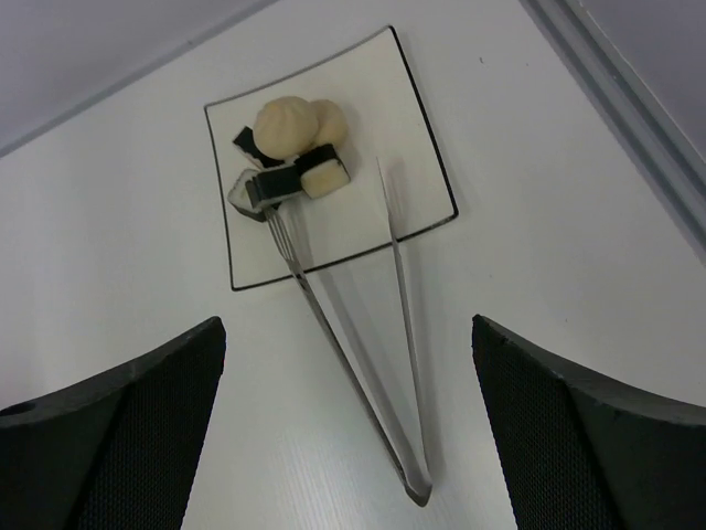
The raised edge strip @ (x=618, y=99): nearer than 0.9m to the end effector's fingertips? yep
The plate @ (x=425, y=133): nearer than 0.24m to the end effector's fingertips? nope
